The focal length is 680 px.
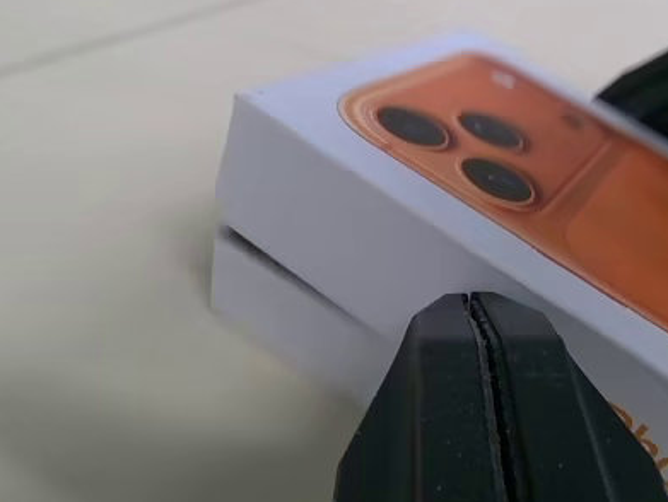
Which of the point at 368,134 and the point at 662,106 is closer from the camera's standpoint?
the point at 368,134

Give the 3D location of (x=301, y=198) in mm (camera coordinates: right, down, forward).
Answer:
(-5, -9, 116)

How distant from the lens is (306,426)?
0.414ft

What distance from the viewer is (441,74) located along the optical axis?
15.2cm

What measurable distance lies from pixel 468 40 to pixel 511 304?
0.107 meters

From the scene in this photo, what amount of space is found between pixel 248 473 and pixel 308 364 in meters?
0.027

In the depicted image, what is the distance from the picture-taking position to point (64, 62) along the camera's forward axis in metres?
0.231

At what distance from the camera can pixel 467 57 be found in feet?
0.546

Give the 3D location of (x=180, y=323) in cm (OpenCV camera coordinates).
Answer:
(-3.1, 1.5, 14.3)

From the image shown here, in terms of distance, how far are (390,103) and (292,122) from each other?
0.026m

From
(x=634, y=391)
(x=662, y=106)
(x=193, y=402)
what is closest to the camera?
(x=634, y=391)

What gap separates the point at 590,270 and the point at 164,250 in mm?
98

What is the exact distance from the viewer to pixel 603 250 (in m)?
0.112

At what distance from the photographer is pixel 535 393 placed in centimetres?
6.7

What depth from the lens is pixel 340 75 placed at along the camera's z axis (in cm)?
13.3

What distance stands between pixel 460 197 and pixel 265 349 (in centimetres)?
5.4

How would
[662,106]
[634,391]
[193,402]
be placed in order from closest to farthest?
1. [634,391]
2. [193,402]
3. [662,106]

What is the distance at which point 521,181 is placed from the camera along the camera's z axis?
0.403 feet

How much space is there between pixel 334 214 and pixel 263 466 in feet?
0.151

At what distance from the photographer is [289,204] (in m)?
0.118

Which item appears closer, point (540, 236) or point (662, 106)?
point (540, 236)

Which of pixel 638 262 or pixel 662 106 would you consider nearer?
pixel 638 262

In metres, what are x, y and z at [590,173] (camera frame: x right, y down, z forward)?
(0.054, -0.017, 0.136)
